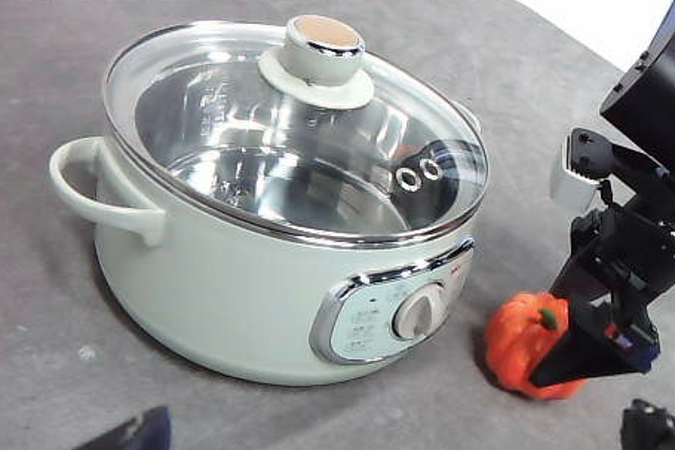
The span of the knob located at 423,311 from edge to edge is 3.8 cm.
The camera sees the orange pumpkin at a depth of 47.3 cm.
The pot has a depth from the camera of 49.5 cm.
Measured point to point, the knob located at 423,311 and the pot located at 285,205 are 15.6 cm apart.
